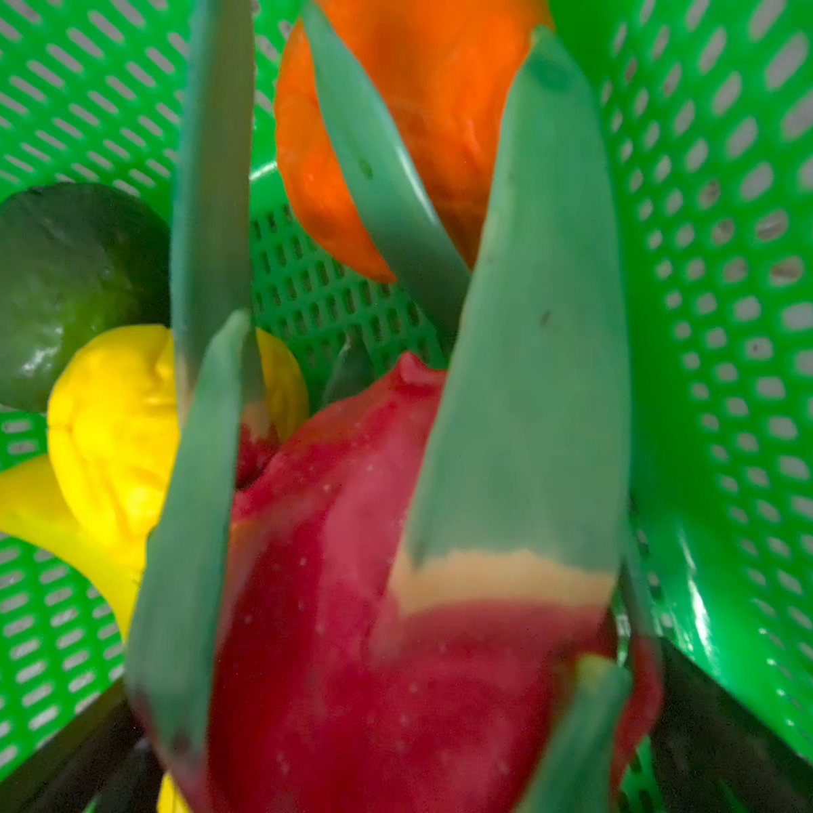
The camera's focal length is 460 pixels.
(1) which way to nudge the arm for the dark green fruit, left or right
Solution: left
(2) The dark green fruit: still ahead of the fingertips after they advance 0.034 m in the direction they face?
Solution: yep
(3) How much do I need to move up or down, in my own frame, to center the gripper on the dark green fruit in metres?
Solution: up by 0.061 m
